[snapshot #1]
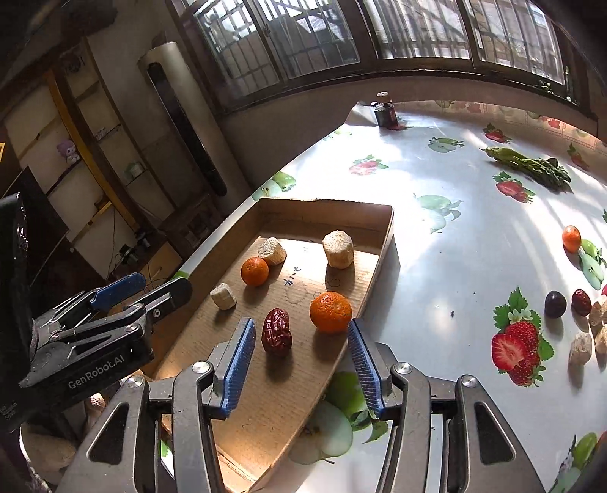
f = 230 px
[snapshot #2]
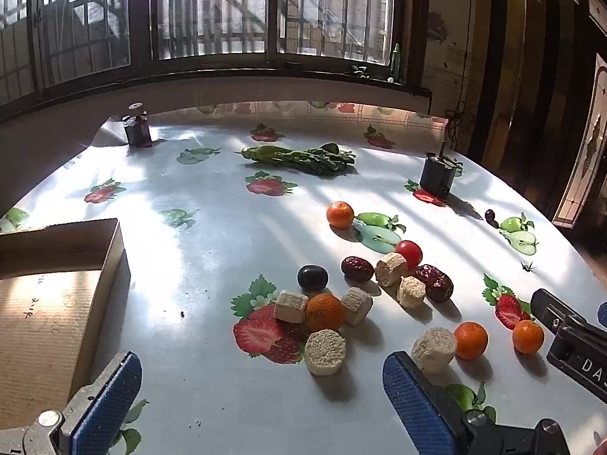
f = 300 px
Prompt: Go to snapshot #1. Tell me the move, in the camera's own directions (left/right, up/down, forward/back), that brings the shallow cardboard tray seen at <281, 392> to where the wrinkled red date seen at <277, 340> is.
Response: 0.1 inches to the left, 1.8 inches up, 0.4 inches forward

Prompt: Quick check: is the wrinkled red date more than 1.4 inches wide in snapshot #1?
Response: no

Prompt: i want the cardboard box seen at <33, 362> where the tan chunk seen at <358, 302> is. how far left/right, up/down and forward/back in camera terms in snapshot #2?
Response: 10.8 inches to the right, 2.1 inches up, 1.4 inches forward

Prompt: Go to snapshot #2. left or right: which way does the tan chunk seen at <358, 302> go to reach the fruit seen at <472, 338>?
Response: right

